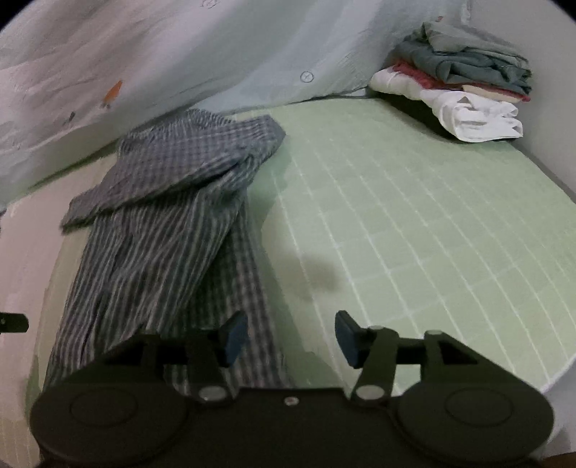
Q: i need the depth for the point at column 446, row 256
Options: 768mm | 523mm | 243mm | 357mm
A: 243mm
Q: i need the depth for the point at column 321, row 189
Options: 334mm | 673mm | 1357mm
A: 334mm
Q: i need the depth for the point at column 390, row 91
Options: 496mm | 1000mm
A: 496mm
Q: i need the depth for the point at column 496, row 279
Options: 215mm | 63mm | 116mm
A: 215mm
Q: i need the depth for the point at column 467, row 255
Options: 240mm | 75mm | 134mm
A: 240mm
